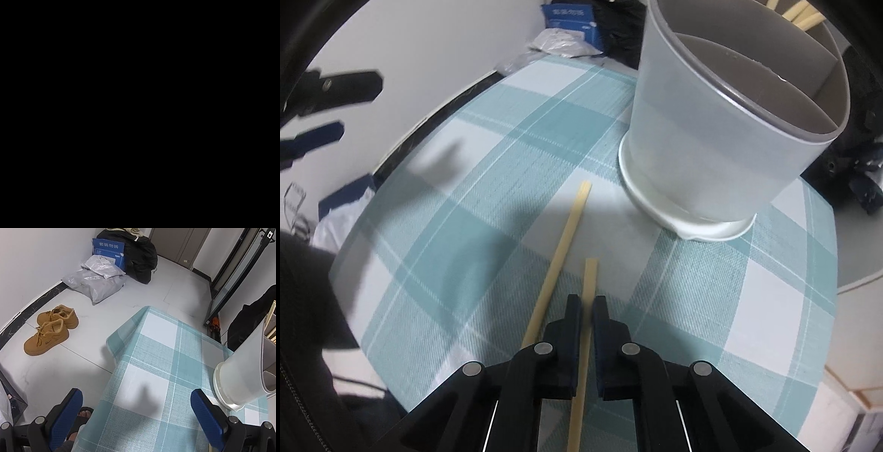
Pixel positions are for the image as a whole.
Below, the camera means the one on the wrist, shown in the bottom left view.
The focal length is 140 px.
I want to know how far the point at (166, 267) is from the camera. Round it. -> 1.78m
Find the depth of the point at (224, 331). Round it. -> 0.97m
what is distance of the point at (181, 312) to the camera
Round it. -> 1.14m
